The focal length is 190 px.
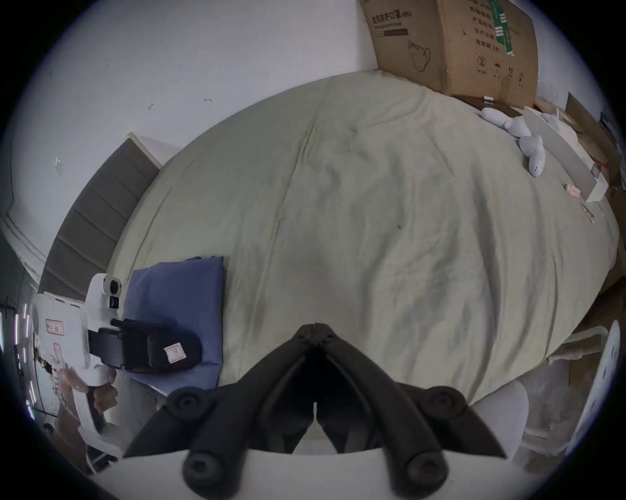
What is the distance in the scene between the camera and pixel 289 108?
47.7 cm

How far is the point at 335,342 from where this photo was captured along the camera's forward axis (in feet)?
0.276

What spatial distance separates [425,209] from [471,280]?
87 millimetres

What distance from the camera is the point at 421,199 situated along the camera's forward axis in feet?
0.589

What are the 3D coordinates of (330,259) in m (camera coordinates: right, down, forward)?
(0.017, 0.009, 0.180)

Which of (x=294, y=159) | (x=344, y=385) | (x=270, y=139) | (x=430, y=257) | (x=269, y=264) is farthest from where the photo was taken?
(x=270, y=139)

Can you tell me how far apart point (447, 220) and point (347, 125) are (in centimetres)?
26.9

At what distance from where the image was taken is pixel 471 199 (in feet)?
0.517

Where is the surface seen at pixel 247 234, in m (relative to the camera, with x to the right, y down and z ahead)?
(-0.086, -0.021, 0.235)

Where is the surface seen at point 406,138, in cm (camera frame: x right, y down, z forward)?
(15.0, -18.0, 23.8)

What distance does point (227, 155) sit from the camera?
41.9 cm

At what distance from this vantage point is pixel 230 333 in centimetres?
17.3

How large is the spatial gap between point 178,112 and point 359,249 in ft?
4.175

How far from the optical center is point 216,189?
0.336 m

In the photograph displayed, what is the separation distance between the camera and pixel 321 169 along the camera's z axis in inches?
10.00

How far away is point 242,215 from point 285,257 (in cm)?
11.4

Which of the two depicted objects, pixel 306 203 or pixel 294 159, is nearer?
pixel 306 203

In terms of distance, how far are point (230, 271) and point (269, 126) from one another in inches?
16.98

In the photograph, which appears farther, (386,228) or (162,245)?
(162,245)

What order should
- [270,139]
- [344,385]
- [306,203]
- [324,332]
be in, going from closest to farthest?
[344,385]
[324,332]
[306,203]
[270,139]

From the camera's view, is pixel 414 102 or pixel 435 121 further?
pixel 414 102

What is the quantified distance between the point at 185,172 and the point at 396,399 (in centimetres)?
72.7

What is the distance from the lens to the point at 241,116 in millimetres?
657
